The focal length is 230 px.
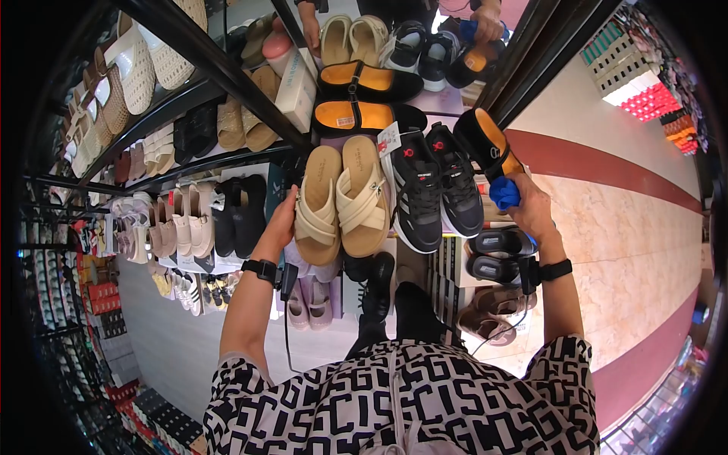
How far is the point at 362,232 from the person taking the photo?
460 millimetres

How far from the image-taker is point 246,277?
0.353 meters

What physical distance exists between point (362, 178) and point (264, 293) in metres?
0.290

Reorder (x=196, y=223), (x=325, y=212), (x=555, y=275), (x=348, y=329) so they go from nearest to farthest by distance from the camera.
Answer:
1. (x=555, y=275)
2. (x=325, y=212)
3. (x=196, y=223)
4. (x=348, y=329)

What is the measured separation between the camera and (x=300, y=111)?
38.2 cm

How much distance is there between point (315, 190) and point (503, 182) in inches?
14.43

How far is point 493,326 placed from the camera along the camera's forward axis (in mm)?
582

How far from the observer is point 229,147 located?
1.468 feet

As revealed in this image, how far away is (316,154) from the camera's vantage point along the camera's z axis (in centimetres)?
46.8

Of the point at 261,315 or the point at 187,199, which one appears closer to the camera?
the point at 261,315

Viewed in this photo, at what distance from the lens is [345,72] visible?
44.7 cm

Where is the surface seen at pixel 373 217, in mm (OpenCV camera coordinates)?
(-2, -30, 442)

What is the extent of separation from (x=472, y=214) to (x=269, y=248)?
0.406 m

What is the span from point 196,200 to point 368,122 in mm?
578

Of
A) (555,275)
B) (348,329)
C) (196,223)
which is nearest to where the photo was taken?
(555,275)

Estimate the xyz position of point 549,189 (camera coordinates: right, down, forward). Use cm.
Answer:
(118.6, -29.6, 122.3)

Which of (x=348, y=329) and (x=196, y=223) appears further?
(x=348, y=329)

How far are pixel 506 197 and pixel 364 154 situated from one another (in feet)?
0.950

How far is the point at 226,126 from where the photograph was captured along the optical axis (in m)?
0.418

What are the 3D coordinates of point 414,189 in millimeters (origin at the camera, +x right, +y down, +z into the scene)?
(71, -78, 404)

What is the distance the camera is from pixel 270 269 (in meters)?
0.388

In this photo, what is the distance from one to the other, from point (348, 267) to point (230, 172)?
1.612 ft

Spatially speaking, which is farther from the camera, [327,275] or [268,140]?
[327,275]
